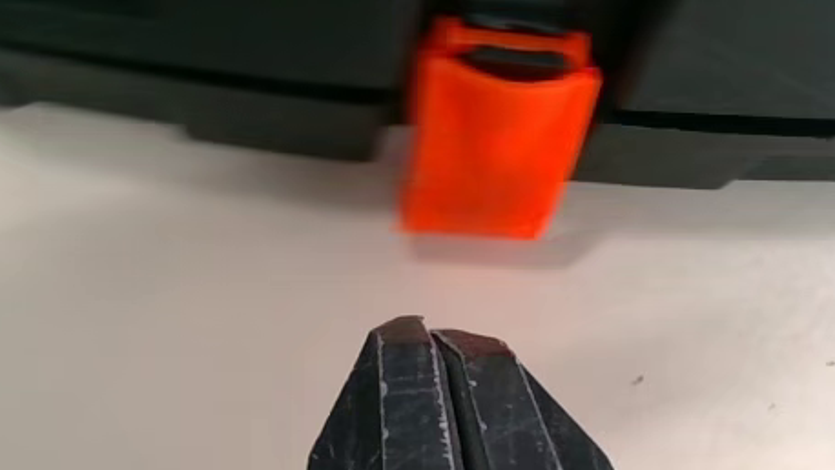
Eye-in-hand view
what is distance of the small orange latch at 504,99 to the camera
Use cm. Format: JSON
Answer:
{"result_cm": 11.4}
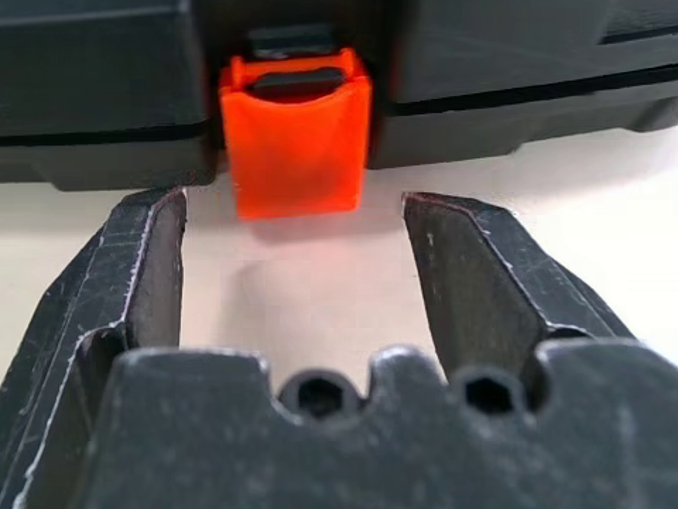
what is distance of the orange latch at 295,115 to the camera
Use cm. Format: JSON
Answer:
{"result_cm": 9.6}
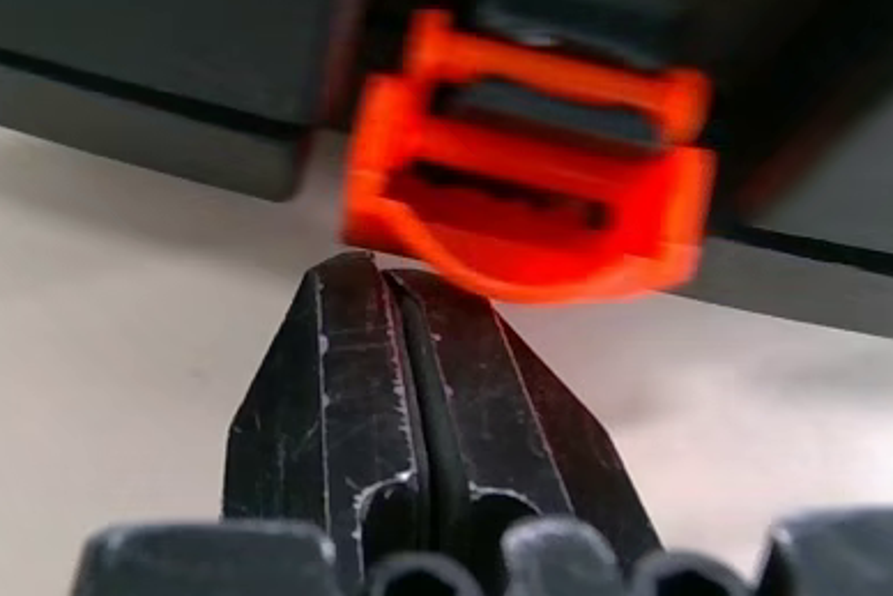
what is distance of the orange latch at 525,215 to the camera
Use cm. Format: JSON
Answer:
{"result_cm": 7.8}
